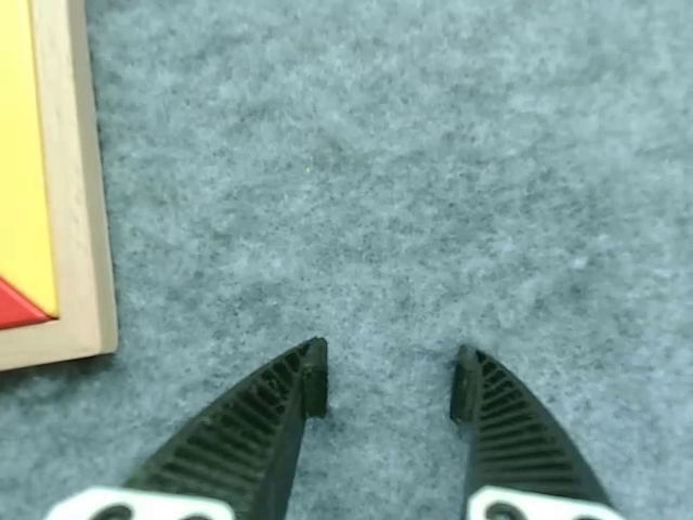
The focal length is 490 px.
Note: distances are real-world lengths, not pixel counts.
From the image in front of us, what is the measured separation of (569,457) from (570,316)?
1.79 inches

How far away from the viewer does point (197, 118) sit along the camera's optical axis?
0.129 meters

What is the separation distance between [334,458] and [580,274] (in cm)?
7.6

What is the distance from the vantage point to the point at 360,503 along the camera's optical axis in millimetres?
120

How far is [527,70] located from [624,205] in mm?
42

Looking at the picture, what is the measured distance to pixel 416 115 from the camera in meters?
0.126

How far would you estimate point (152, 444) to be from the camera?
0.406 feet

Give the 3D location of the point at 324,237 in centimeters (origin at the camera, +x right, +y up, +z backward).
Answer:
(-0.9, 0.6, -12.5)

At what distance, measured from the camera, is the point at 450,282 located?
123mm

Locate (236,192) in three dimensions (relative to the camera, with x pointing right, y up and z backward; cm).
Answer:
(-3.2, 1.8, -12.7)

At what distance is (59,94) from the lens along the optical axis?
0.399 ft

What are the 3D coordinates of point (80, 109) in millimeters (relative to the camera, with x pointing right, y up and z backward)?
(-70, 38, -123)

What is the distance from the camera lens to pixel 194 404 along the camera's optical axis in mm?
124

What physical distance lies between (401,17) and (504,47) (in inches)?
1.08

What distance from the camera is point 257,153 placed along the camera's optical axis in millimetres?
127

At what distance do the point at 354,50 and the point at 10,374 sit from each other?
122 mm

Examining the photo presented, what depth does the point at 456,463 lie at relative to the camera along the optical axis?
0.120 m

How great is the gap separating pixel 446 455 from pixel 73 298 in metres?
0.098
